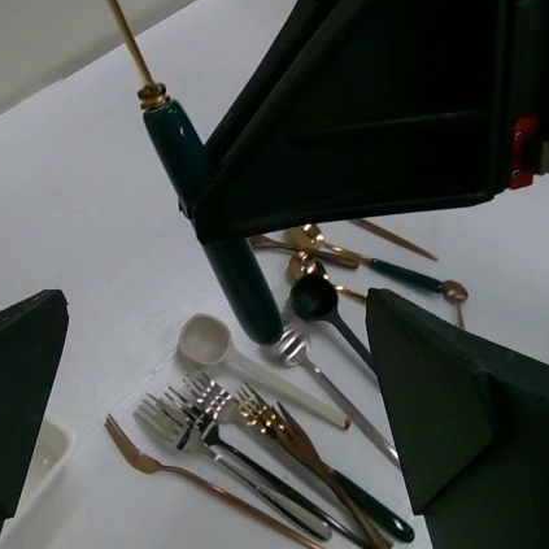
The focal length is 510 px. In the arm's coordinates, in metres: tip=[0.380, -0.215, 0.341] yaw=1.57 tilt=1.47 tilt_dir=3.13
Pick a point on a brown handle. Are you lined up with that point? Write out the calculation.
Brown handle: pixel (230, 497)
Spot straight below the gripper: (167, 478)
Error right in the image: about 0.052 m
Error up in the image: about -0.014 m
Image right, in the arm's axes = (cos(yaw), sin(yaw)) = (cos(1.57), sin(1.57)) = (0.001, 1.000)
Image up, in the arm's axes = (-sin(yaw), cos(yaw)) = (-1.000, 0.001)
Move = error right * image right + error up * image up = 0.052 * (0.001, 1.000) + (-0.014) * (-1.000, 0.001) = (0.014, 0.052) m
Target = tip + move = (0.380, -0.215) + (0.014, 0.052) = (0.394, -0.163) m
Distance to move = sqrt(0.014^2 + 0.052^2) = 0.054 m
Lined up (within 0.02 m)? 0.054 >= 0.02, so no
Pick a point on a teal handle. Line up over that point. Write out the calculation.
Teal handle: pixel (391, 270)
Spot straight below the gripper: (167, 478)
Error right in the image: about 0.229 m
Error up in the image: about 0.212 m
Image right, in the arm's axes = (cos(yaw), sin(yaw)) = (cos(1.57), sin(1.57)) = (0.001, 1.000)
Image up, in the arm's axes = (-sin(yaw), cos(yaw)) = (-1.000, 0.001)
Move = error right * image right + error up * image up = 0.229 * (0.001, 1.000) + 0.212 * (-1.000, 0.001) = (-0.212, 0.229) m
Target = tip + move = (0.380, -0.215) + (-0.212, 0.229) = (0.168, 0.014) m
Distance to move = sqrt((-0.212)^2 + 0.229^2) = 0.312 m
Lined up already (within 0.02 m)? 0.312 >= 0.02, so no
